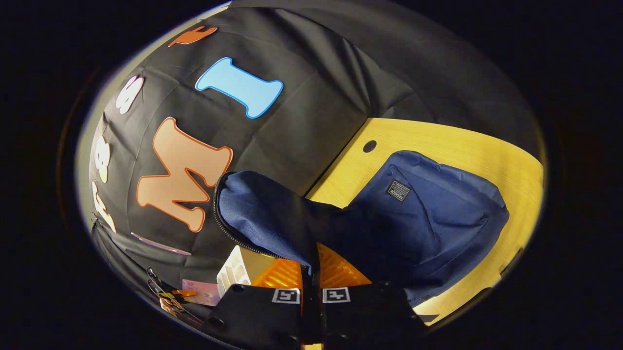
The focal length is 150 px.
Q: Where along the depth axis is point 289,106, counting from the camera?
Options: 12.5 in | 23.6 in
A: 12.5 in
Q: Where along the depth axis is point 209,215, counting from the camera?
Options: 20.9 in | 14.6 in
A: 14.6 in
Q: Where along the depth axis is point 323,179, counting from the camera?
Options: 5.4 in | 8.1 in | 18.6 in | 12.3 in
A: 18.6 in
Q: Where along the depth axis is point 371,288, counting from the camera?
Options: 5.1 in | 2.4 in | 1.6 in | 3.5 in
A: 2.4 in
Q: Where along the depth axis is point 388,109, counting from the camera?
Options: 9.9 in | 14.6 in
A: 14.6 in
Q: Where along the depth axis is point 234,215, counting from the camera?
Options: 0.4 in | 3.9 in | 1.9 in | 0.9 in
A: 3.9 in
